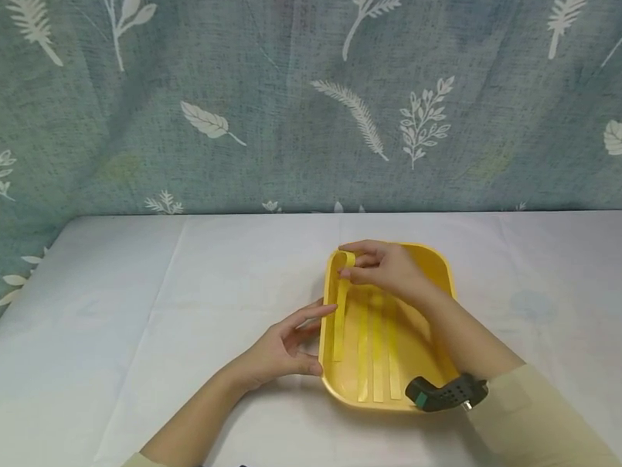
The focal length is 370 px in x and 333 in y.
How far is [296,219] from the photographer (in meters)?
0.680

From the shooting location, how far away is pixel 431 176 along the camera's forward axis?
2.029 ft

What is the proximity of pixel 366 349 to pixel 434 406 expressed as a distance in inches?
5.38

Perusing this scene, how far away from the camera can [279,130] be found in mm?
553

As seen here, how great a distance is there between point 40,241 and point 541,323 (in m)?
0.783

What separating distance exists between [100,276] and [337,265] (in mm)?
375

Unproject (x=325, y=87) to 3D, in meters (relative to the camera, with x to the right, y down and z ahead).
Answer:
(0.020, -0.214, 0.504)

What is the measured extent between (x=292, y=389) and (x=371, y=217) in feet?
1.182

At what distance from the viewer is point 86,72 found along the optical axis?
47.1 centimetres

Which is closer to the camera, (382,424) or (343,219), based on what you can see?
(382,424)

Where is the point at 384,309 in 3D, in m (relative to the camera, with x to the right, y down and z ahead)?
(0.103, 0.117, 0.509)

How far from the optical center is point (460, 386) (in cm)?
34.4

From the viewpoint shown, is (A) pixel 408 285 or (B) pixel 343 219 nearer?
(A) pixel 408 285

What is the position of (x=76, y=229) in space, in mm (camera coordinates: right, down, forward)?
(-412, -7, 679)

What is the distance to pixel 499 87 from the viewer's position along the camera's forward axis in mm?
504

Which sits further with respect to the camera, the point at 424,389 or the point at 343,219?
the point at 343,219

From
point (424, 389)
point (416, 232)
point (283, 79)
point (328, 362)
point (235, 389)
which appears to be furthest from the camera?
point (416, 232)

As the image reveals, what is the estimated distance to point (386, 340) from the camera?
0.476 metres

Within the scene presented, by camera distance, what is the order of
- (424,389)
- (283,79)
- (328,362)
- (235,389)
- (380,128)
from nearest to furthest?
(424,389) < (235,389) < (328,362) < (283,79) < (380,128)

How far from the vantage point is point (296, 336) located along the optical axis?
465 millimetres

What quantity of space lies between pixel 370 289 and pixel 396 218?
19.9 cm

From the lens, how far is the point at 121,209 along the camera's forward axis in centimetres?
70.3

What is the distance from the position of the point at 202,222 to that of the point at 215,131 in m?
0.188
